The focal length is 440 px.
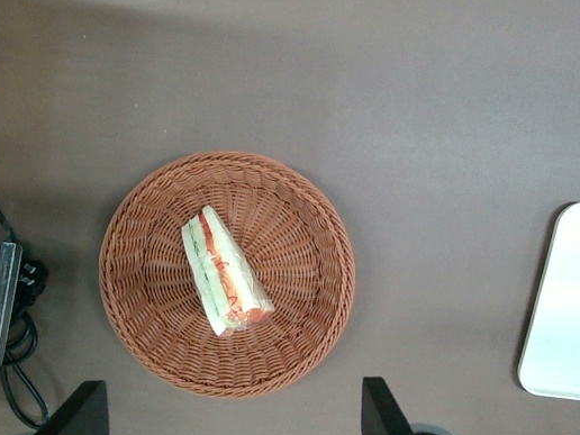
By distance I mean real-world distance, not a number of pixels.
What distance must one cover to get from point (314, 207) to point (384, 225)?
0.11 metres

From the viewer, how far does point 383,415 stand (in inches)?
4.65

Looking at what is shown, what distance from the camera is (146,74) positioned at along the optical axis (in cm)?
52.5

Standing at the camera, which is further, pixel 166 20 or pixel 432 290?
pixel 432 290

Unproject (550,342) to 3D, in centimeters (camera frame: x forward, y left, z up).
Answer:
(57.1, -35.0, -16.8)

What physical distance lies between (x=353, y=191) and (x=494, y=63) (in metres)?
0.23

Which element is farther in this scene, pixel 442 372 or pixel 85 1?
pixel 442 372

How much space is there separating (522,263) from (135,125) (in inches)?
20.42

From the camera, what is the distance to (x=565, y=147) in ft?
1.78

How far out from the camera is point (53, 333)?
0.56 meters

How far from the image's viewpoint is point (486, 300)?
1.854 ft

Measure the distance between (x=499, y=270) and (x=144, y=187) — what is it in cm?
45.2

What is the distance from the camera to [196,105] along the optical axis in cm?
53.1

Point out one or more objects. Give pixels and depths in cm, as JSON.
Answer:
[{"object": "round reddish-brown wicker basket", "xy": [147, 220], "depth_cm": 51.7}, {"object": "sandwich", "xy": [225, 277], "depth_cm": 45.3}]

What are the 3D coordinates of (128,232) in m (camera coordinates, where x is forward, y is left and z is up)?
(0.502, 0.185, -0.017)

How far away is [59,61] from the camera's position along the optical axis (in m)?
0.52

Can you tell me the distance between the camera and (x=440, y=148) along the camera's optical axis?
21.33 inches
